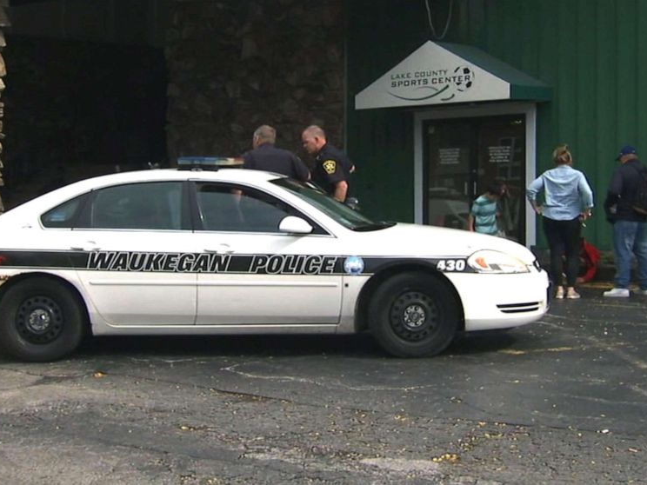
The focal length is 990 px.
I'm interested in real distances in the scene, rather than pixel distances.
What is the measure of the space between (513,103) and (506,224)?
1.76 m

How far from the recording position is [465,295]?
735cm

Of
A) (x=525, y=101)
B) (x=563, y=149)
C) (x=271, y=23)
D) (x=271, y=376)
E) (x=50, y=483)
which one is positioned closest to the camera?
(x=50, y=483)

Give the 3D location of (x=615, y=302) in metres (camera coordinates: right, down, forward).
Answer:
(3.12, 0.64, 10.63)

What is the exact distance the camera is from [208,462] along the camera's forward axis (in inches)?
200

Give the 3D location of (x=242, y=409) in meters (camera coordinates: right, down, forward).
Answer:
(-0.50, 1.04, 6.14)

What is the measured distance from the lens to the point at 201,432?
5638 mm

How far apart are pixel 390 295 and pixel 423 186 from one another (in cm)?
819

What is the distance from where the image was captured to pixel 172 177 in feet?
25.4

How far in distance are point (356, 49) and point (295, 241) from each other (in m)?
9.24

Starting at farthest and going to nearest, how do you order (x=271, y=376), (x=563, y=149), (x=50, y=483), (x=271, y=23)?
(x=271, y=23) > (x=563, y=149) > (x=271, y=376) > (x=50, y=483)

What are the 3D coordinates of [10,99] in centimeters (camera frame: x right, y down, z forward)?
(-684, -313, 2157)

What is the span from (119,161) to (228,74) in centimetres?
778

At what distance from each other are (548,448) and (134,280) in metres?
3.50

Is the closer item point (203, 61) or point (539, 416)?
point (539, 416)

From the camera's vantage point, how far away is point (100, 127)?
23.6 meters

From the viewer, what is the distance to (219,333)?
761cm

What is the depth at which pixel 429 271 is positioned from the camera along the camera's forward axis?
7400mm

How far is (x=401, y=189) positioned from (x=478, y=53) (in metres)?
2.53

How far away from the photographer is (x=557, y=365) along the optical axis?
24.0ft

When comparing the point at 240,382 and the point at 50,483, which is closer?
the point at 50,483

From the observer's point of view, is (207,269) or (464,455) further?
(207,269)

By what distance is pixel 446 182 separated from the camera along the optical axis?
49.8ft
